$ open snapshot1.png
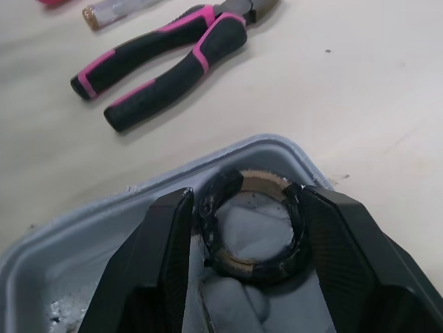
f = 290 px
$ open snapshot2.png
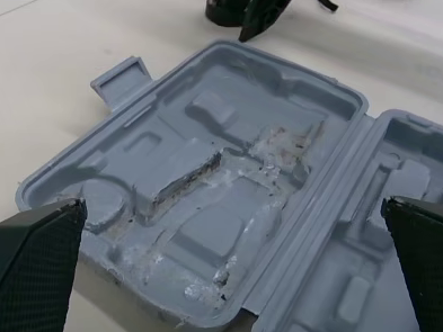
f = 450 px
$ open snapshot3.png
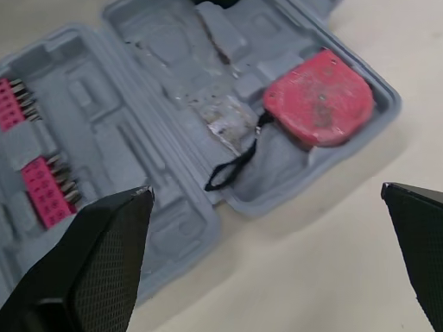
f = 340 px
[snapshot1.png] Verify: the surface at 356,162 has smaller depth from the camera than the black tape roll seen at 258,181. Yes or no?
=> no
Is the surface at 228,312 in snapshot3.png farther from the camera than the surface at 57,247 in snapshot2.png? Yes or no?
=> yes
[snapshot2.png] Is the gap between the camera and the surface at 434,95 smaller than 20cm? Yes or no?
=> no
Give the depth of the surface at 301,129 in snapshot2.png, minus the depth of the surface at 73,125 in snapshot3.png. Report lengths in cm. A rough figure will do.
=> 5cm
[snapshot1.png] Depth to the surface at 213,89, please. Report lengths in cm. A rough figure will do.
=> about 18cm
